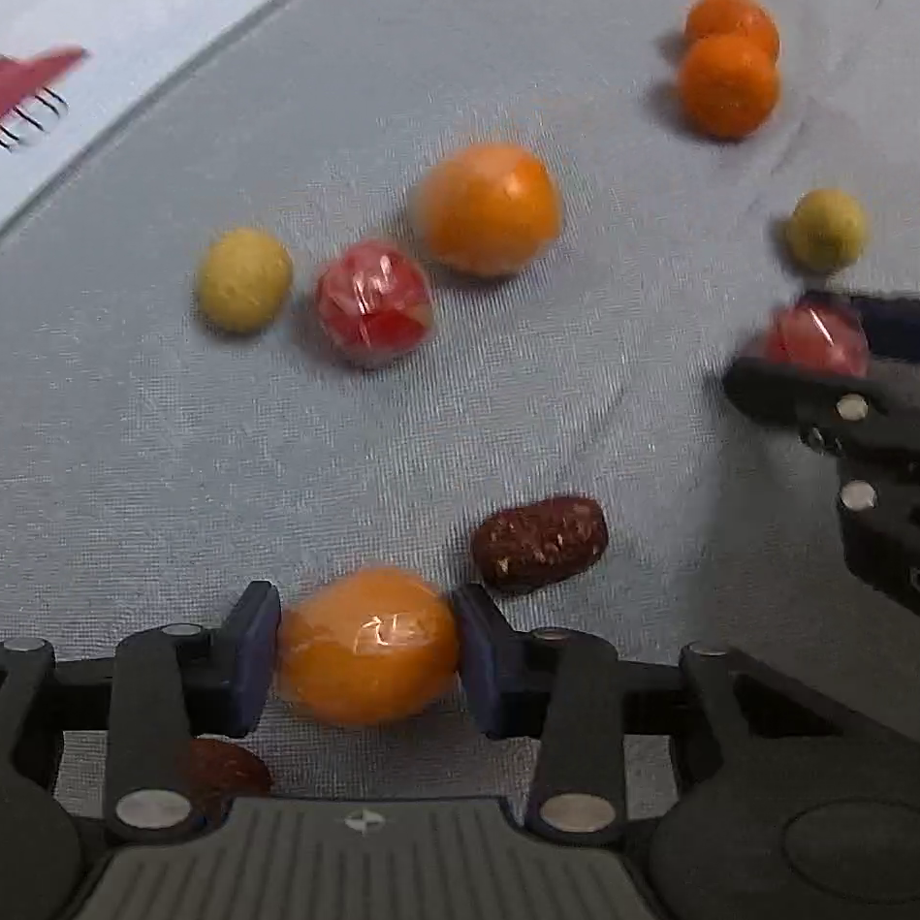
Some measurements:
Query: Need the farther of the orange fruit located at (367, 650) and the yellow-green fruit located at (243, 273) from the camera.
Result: The yellow-green fruit.
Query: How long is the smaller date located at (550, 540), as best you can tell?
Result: 30 millimeters.
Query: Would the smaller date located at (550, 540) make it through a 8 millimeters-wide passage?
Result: No.
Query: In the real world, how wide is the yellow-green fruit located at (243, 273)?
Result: 25 millimeters.
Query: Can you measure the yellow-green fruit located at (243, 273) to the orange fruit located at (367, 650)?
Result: 105 millimeters.
